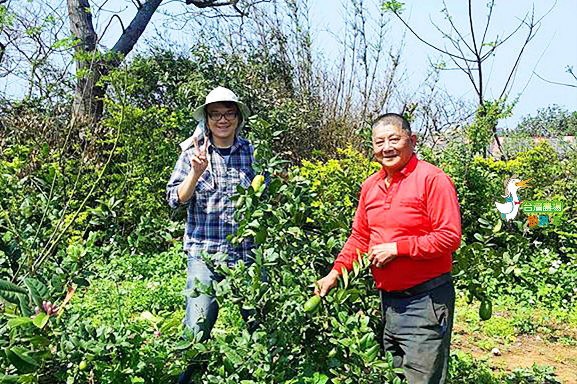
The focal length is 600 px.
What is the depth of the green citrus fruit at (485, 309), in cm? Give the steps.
Edges: (487, 298), (484, 320)
Actual size ≈ 9.7 cm
Apparent size = √((487 − 484)² + (320 − 298)²) = 22 px
Depth = focal length × actual size / apparent size = 600 × 9.7 / 22 = 264.5 cm
